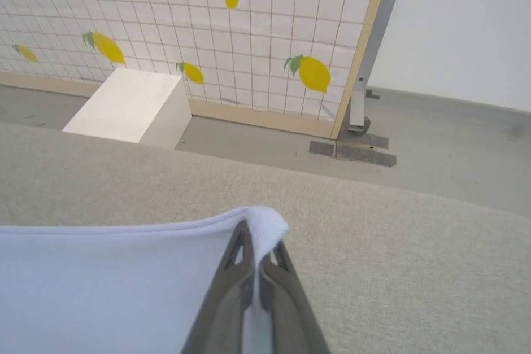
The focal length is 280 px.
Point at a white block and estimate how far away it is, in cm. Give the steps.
Position in the image: (127, 106)
Edges: (89, 98), (191, 115)
Size in pixels = sqrt((191 - 89)^2 + (115 - 98)^2) = 103 px
True size: about 29.1 cm
Depth = focal length * true size / size in pixels = 280 * 29.1 / 103 = 79.1 cm
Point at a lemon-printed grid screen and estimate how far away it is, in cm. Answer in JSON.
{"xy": [251, 46], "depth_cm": 67.3}
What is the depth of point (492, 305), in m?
0.25
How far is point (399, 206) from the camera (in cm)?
31.6
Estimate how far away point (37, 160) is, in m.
0.36
